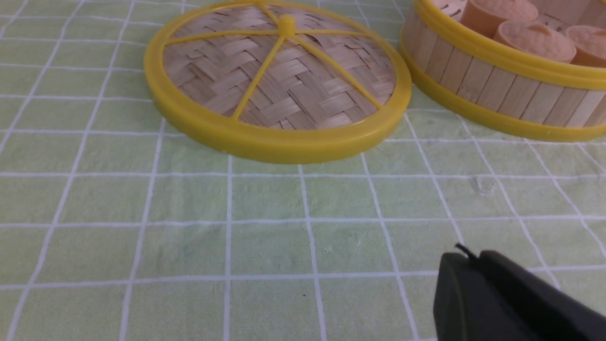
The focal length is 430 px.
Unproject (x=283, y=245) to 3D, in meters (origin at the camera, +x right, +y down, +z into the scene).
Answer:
(-0.013, 0.041, 0.252)

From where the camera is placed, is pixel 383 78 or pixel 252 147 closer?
pixel 252 147

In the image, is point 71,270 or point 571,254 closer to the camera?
point 71,270

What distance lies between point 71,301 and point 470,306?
0.196 m

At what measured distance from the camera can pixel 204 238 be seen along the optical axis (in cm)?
24.7

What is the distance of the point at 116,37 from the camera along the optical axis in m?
0.378

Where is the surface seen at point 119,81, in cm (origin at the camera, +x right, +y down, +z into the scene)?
(-14.6, -7.4, 33.7)

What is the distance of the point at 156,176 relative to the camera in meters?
0.275

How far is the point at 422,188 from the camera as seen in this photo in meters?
0.303

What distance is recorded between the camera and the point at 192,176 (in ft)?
0.917

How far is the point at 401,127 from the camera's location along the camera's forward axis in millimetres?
349

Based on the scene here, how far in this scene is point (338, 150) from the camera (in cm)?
30.4

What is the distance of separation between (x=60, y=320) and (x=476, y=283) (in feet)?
0.634

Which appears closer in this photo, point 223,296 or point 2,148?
point 223,296

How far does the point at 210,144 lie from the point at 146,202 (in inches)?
2.44

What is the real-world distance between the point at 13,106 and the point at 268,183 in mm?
189

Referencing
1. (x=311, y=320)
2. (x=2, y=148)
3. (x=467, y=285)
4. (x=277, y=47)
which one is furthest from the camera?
(x=277, y=47)

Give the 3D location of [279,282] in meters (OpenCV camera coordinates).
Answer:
(-0.014, 0.059, 0.234)

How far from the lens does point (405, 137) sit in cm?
34.1

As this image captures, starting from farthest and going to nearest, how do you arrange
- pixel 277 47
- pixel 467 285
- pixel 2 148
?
1. pixel 277 47
2. pixel 2 148
3. pixel 467 285

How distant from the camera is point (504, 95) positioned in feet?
1.135

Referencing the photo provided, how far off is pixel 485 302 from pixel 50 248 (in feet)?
0.731

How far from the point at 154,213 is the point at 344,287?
0.391 ft
